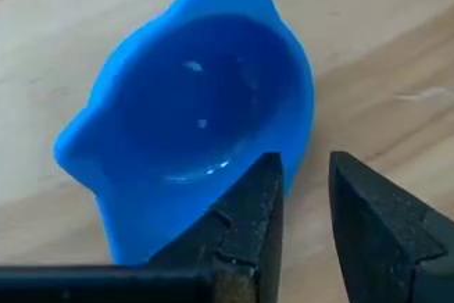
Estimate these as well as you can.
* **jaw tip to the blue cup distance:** 3.2 cm
